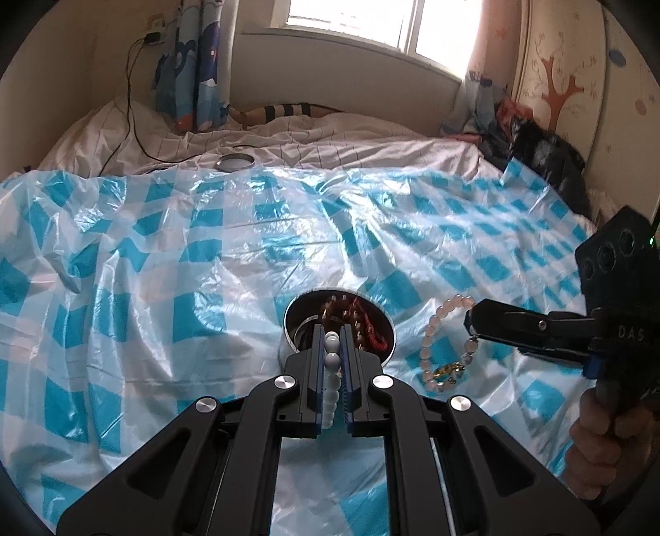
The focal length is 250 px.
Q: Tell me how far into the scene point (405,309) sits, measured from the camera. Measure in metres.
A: ~0.281 m
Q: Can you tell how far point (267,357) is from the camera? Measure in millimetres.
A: ~212 mm
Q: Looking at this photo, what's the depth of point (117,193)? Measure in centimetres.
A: ~36.0 cm
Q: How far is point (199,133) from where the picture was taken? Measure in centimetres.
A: ~63.1 cm
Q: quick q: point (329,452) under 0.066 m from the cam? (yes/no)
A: no
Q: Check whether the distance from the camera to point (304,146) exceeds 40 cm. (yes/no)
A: yes
